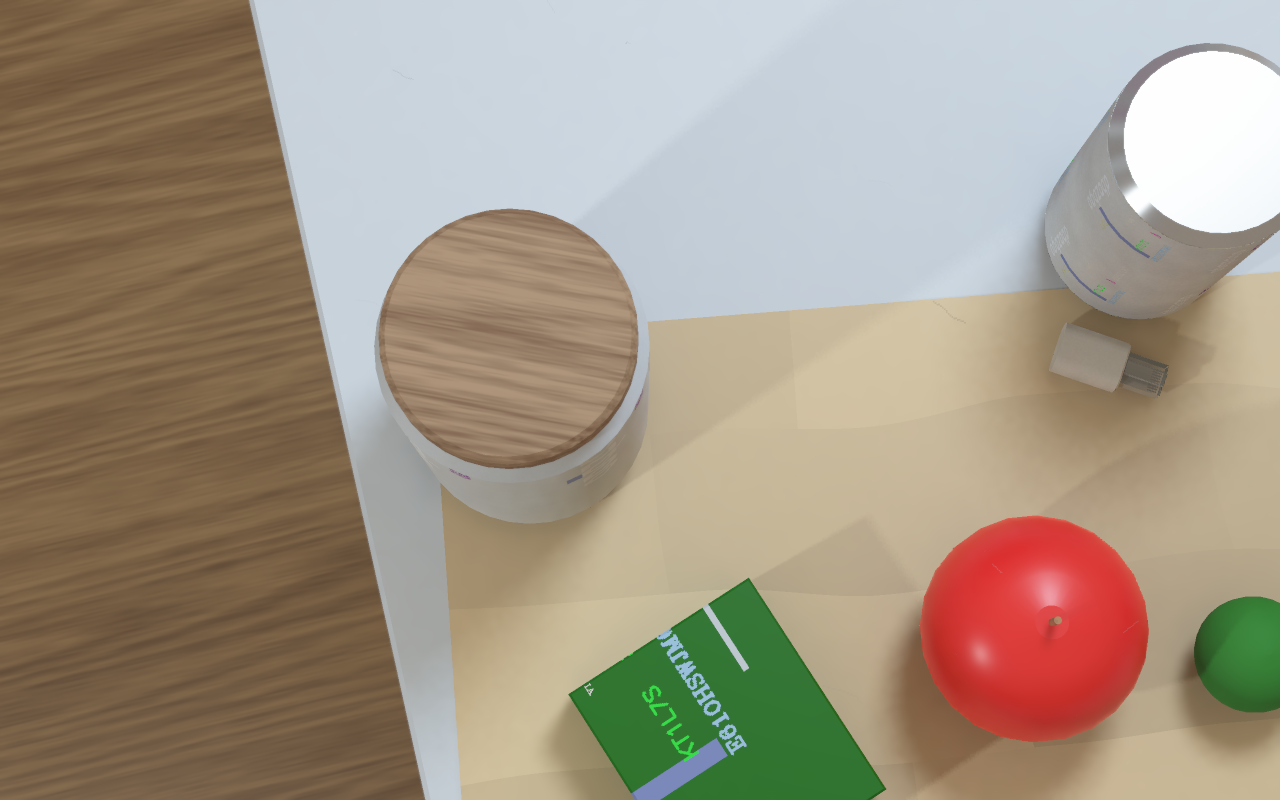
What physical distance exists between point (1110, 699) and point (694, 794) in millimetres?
141

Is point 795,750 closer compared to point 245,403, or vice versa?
point 795,750

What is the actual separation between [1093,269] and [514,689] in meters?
0.25

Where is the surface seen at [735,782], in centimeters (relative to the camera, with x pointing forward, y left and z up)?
(76.4, -3.2, -12.9)

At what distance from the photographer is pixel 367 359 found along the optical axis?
2.682 ft

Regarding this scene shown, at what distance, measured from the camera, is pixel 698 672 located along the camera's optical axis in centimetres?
77.0

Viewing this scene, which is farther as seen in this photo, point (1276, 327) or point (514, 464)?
point (1276, 327)

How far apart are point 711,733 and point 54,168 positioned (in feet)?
3.28

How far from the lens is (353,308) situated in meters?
0.82

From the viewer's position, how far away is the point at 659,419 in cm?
81.3

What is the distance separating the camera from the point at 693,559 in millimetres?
805

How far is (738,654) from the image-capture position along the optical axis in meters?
0.77

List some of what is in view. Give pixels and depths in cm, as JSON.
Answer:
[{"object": "jar", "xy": [517, 363], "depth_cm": 67.0}, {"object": "plug", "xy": [1105, 362], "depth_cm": 80.4}]

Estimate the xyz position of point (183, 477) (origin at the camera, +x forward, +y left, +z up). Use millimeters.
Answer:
(1585, 318, -54)

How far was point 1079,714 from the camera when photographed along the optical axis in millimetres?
741

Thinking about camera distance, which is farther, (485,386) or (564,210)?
(564,210)

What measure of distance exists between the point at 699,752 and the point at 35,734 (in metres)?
0.91

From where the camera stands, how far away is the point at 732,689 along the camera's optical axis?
2.523 feet
